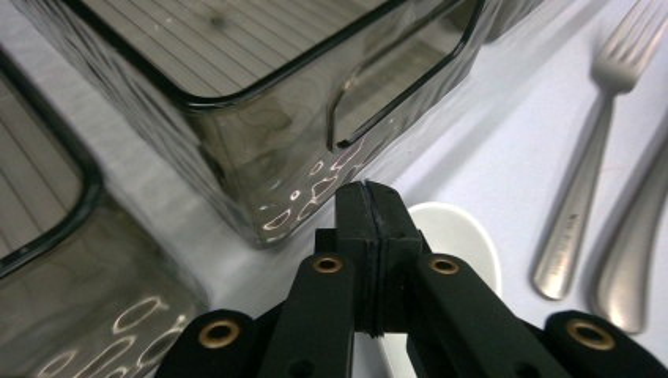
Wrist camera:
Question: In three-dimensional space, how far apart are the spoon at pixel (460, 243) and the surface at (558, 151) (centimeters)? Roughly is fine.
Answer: Around 7 centimeters.

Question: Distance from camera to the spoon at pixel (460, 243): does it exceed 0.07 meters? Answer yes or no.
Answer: Yes.

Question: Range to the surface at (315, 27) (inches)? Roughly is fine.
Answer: Around 8 inches.

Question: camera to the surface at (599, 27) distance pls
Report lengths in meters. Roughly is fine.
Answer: Around 0.21 meters.

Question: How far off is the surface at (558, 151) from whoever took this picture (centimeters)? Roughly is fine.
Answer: Around 16 centimeters.

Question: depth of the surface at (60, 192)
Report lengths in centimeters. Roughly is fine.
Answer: Around 14 centimeters.

